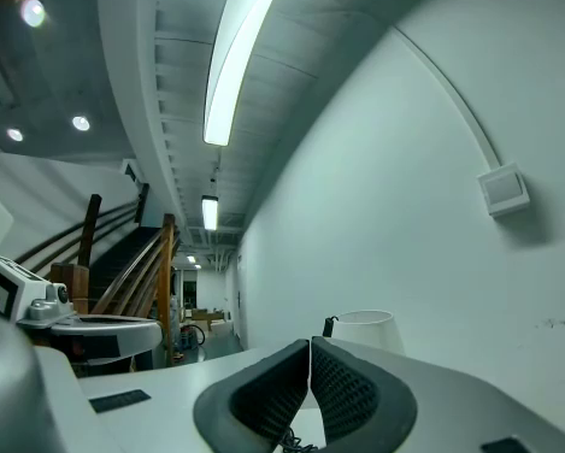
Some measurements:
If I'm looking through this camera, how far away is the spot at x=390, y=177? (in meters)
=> 0.525 meters from the camera.
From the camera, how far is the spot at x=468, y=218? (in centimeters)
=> 28.8 centimeters, roughly.
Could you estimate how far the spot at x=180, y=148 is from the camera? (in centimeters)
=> Somewhere near 178.4 centimeters.
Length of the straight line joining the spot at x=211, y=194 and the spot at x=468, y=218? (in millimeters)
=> That's roughly 2823 millimeters.
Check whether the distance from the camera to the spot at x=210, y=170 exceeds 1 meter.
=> Yes
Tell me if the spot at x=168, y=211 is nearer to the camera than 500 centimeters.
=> Yes
